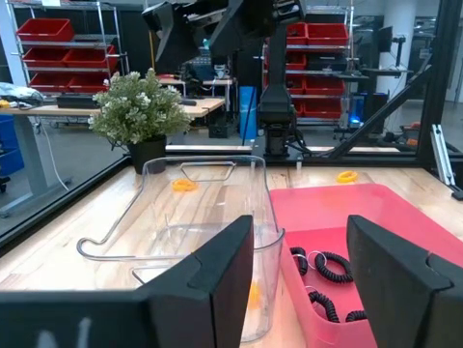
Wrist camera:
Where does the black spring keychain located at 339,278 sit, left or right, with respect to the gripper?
right
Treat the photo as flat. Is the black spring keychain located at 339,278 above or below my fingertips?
below
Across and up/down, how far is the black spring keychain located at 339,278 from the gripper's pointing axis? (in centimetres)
right: 6.5cm / down: 18.0cm
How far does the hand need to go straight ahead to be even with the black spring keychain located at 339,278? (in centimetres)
approx. 20.4cm
